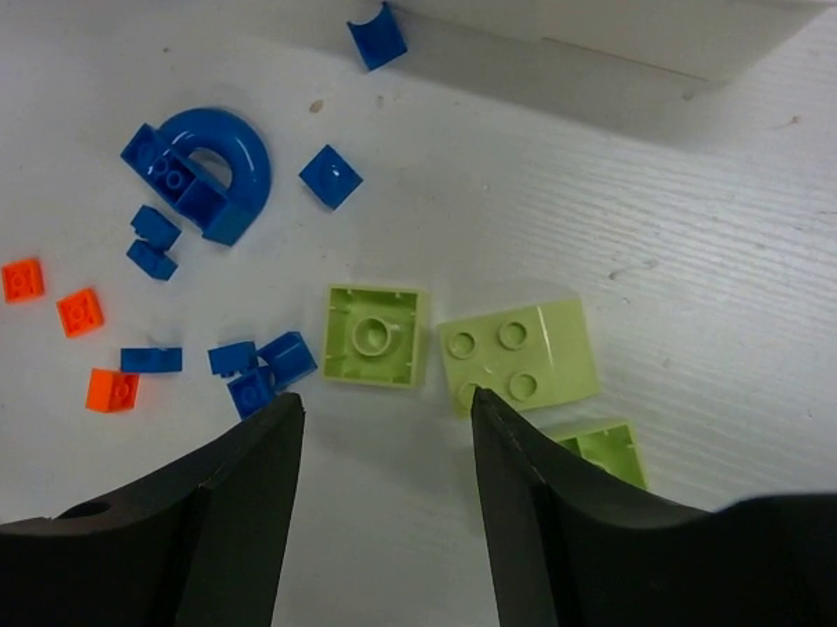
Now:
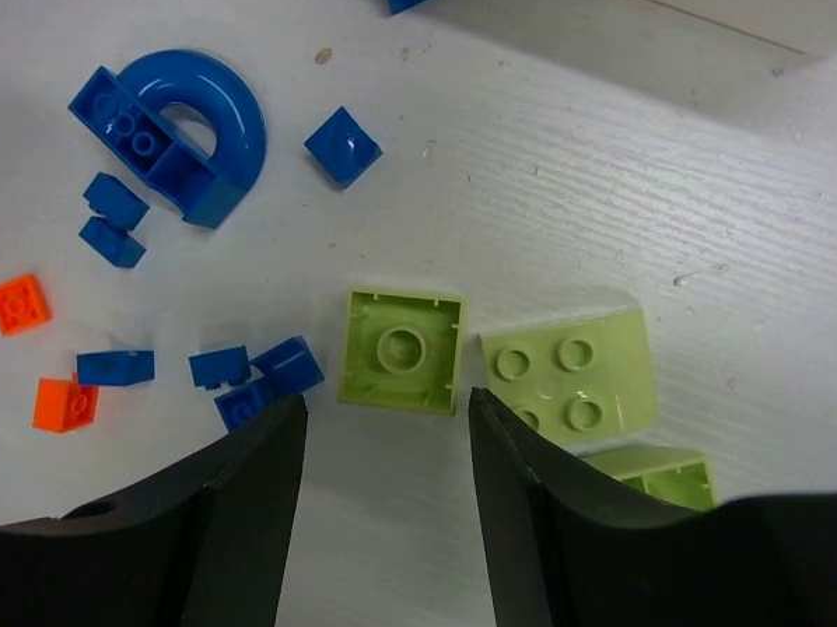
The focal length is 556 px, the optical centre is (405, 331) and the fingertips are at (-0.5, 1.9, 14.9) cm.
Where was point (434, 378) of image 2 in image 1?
[398, 358]
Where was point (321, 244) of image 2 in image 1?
[314, 255]
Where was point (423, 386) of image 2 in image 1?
[389, 365]
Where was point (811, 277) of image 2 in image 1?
[731, 269]
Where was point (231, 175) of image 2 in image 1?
[243, 203]
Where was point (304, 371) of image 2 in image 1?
[300, 360]
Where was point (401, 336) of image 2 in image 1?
[371, 324]
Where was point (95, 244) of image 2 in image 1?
[138, 261]
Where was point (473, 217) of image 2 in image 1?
[436, 228]
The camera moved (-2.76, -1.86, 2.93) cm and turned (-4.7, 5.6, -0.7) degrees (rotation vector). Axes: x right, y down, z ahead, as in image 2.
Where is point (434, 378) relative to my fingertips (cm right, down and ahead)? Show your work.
Same point in image 1: (398, 358)
Lens distortion: small
Corrected for the turn = (398, 358) rotated by (4.7, -5.6, 0.7) degrees = (343, 312)
Disparity in x = 343 - 434 = -91 px
Pixels from centre = 343 - 405 = -62 px
Depth = (focal length * move right - pixels from centre * move ahead) / disparity = (556 * (-2.76) - (-62) * 2.93) / (-91) = (-1534.56 - (-181.66)) / (-91) = -1352.9 / (-91) = 14.9 cm
Right of the camera = (x - centre x) * depth / focal length = (434 - 405) * 14.9 / 556 = 0.8 cm
Down from the camera = (y - centre y) * depth / focal length = (378 - 331) * 14.9 / 556 = 1.3 cm
From the fingertips = (right, down, depth) - fingertips = (0.8, 1.3, 14.9) - (-0.5, 1.9, 14.9) = (1.3, -0.6, 0.0) cm
Would the fingertips close on that exact spot? yes
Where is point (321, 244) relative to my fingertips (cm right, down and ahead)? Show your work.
Same point in image 1: (314, 255)
Lens distortion: small
Corrected for the turn = (314, 255) rotated by (4.7, -5.6, 0.7) degrees = (257, 204)
Disparity in x = 257 - 321 = -64 px
Pixels from centre = 257 - 405 = -148 px
Depth = (focal length * move right - pixels from centre * move ahead) / disparity = (556 * (-2.76) - (-148) * 2.93) / (-64) = (-1534.56 - (-433.64)) / (-64) = -1100.92 / (-64) = 17.2 cm
Right of the camera = (x - centre x) * depth / focal length = (321 - 405) * 17.2 / 556 = -2.6 cm
Down from the camera = (y - centre y) * depth / focal length = (244 - 331) * 17.2 / 556 = -2.7 cm
From the fingertips = (right, down, depth) - fingertips = (-2.6, -2.7, 17.2) - (-0.5, 1.9, 14.9) = (-2.1, -4.6, 2.3) cm
Would the fingertips close on that exact spot? no
